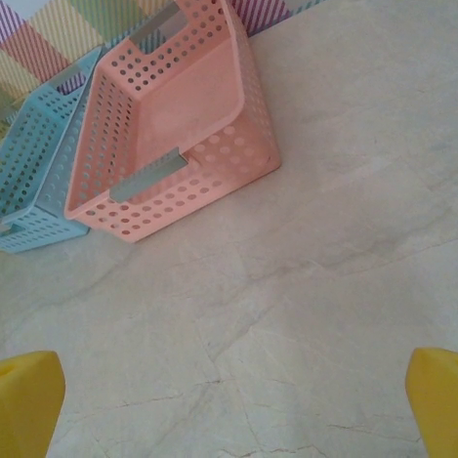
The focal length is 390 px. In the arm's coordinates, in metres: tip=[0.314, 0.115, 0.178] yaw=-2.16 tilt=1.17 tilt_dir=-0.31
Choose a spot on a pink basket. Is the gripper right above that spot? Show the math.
Pink basket: at (177, 135)
Where the gripper would land: (399, 440)
Error right in the picture ≈ -0.177 m
Error up in the picture ≈ 0.346 m
Picture right, in the arm's axes = (cos(yaw), sin(yaw)) = (cos(-2.16), sin(-2.16)) = (-0.556, -0.831)
Picture up, in the arm's axes = (-sin(yaw), cos(yaw)) = (0.831, -0.556)
Move = error right × picture right + error up × picture up = -0.177 × (-0.556, -0.831) + 0.346 × (0.831, -0.556) = (0.386, -0.045) m
New position = tip + move = (0.314, 0.115) + (0.386, -0.045) = (0.700, 0.070) m
Distance to move = √(0.386² + (-0.045)²) = 0.389 m
Lined up (within 0.02 m)? 0.389 ≥ 0.02, so no
